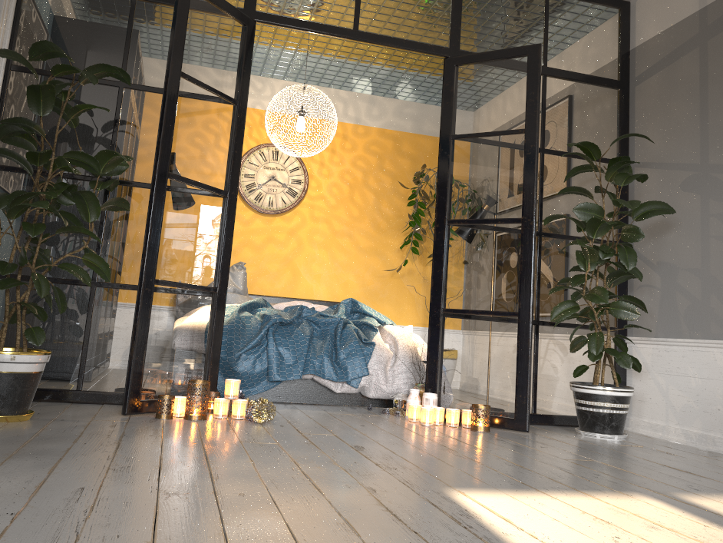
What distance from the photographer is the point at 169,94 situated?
3.45 meters

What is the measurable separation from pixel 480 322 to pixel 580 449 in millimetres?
937

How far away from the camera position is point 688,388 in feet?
13.2

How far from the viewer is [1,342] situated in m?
2.99

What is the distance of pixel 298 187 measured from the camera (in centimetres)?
674

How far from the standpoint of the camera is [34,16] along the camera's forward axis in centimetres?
373

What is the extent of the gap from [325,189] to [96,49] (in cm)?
330

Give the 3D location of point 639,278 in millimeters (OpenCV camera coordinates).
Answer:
(1625, 38, 3998)

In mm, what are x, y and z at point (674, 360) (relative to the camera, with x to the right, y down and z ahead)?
(1880, 531, 4158)

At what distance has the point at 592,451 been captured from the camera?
11.2ft

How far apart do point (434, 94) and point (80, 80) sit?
433 cm

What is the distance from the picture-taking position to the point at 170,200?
3.51 metres

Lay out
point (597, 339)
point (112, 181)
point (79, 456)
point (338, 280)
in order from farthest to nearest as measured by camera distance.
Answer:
1. point (338, 280)
2. point (597, 339)
3. point (112, 181)
4. point (79, 456)

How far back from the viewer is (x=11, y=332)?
3604mm

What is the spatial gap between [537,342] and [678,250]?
1026 millimetres

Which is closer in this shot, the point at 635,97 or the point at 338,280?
the point at 635,97

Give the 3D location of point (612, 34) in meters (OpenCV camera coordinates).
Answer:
(1.80, -1.69, 4.76)

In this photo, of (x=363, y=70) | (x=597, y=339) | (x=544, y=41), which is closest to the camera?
(x=597, y=339)

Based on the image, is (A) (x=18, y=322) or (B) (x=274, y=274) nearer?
(A) (x=18, y=322)

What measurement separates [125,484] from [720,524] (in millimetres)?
1772

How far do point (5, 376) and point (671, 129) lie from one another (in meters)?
3.99

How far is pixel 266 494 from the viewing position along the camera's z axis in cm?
202

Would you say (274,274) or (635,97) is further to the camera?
(274,274)
